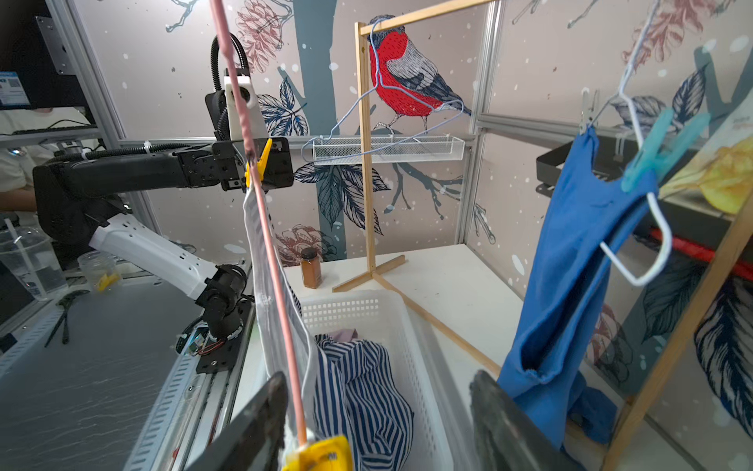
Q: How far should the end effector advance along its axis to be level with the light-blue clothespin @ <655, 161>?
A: About 0.125 metres
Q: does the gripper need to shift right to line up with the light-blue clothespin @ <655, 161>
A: Yes
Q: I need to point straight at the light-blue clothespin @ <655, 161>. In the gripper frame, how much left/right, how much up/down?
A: 0.193 metres to the right / 0.047 metres up
